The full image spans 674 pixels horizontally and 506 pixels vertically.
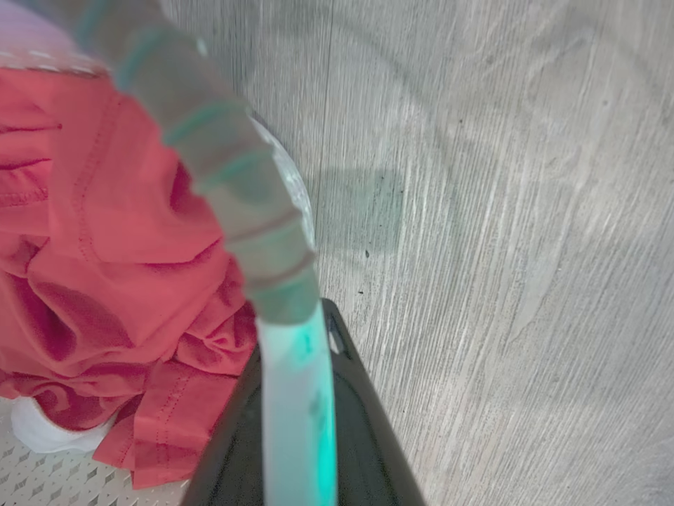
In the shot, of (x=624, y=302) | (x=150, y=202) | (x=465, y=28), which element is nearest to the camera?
(x=150, y=202)

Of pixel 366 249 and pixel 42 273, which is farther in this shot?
pixel 366 249

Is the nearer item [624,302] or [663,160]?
[663,160]

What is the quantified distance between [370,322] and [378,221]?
0.065 meters

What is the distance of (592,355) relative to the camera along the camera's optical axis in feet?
0.723

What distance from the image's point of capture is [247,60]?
0.176 meters

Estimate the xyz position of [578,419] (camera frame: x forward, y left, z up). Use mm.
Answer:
(236, -157, -108)

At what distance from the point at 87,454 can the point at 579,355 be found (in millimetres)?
306

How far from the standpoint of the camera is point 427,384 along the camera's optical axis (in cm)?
23.4

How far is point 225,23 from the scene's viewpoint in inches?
6.70

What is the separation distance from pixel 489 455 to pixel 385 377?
97 mm

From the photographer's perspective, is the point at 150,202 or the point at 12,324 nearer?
the point at 150,202

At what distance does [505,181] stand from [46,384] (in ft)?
0.898

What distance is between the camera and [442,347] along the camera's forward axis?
0.225 m

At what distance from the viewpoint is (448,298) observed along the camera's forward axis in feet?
0.701

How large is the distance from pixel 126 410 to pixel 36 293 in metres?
0.093

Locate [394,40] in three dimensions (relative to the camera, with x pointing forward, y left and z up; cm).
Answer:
(17.1, -2.8, 10.5)

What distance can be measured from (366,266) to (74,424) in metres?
0.193

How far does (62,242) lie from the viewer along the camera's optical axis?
0.129 m

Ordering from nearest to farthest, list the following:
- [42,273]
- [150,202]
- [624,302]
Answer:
1. [150,202]
2. [42,273]
3. [624,302]

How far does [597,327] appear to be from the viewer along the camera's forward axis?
0.705 ft

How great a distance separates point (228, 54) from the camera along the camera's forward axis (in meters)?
0.175

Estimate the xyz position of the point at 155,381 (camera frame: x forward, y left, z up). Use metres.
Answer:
(0.177, 0.098, -0.070)
